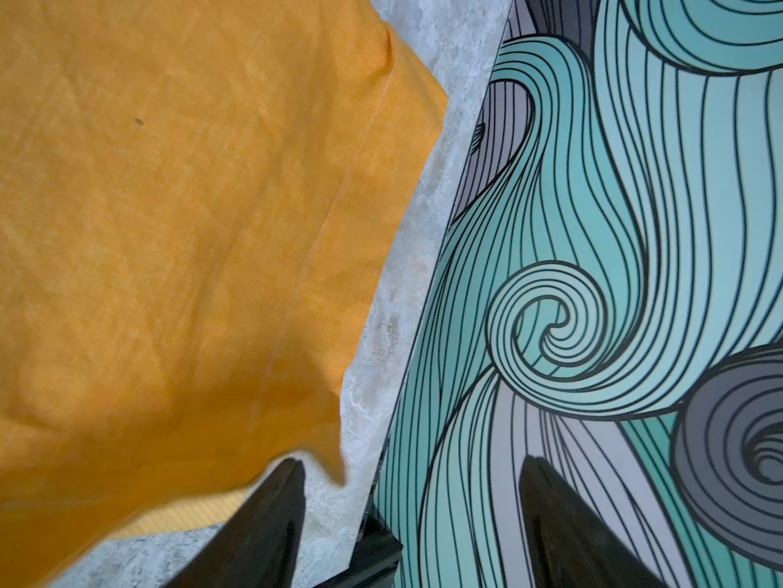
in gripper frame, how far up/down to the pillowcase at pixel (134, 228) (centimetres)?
up 5
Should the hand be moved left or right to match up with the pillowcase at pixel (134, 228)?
left
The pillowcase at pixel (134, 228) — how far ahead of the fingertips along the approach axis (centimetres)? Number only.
6
